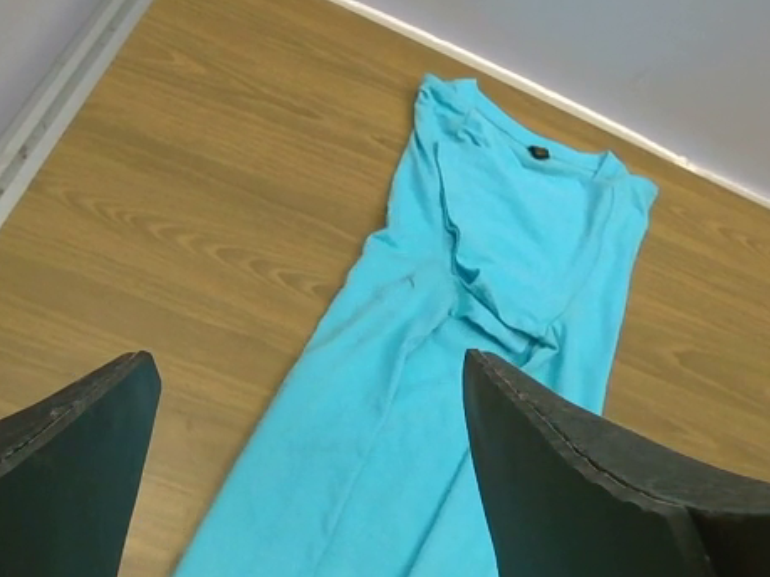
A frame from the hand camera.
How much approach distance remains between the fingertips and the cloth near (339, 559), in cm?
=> 5.0
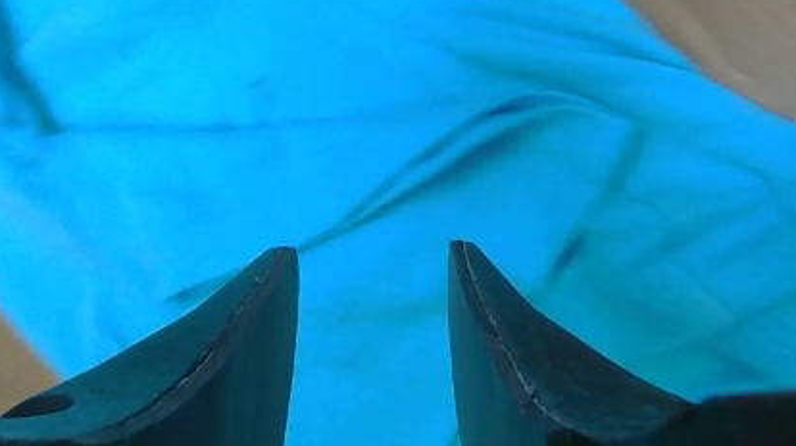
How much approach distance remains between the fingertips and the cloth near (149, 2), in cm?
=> 12.2
